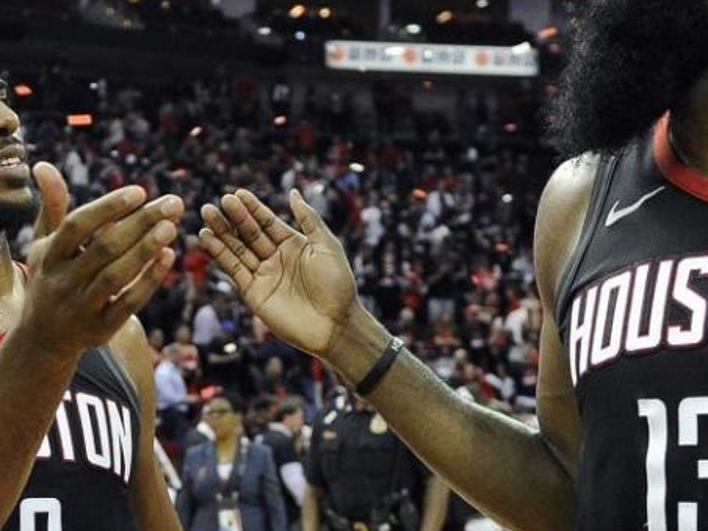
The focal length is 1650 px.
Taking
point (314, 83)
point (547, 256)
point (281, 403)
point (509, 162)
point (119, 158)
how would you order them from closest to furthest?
1. point (547, 256)
2. point (281, 403)
3. point (119, 158)
4. point (509, 162)
5. point (314, 83)

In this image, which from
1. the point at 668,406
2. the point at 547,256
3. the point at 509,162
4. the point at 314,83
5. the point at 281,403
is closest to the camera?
the point at 668,406

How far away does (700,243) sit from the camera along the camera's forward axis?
223cm

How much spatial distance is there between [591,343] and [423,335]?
18.2 meters

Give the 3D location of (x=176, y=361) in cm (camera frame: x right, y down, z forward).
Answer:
(-164, 88, 1547)

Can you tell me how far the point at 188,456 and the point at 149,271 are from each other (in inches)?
347

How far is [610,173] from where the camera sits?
255 centimetres

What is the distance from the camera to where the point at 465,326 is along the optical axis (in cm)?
2039

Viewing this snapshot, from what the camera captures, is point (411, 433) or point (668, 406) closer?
point (668, 406)

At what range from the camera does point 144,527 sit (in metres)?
3.66

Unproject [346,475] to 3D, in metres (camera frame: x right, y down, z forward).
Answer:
(-0.04, 1.20, 9.56)

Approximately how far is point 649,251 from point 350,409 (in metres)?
7.38

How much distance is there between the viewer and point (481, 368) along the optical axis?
18417 mm

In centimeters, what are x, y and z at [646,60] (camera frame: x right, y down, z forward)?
(42, -29, 234)

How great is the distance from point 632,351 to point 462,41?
34.9 metres

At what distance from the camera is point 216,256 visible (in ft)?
8.98

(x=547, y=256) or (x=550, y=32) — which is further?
(x=550, y=32)

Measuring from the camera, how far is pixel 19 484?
2439mm

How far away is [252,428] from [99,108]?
54.3 ft

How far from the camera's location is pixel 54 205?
2.46 metres

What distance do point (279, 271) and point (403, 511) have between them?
657 centimetres

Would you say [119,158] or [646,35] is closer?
[646,35]

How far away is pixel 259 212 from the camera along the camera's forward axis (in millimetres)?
2751
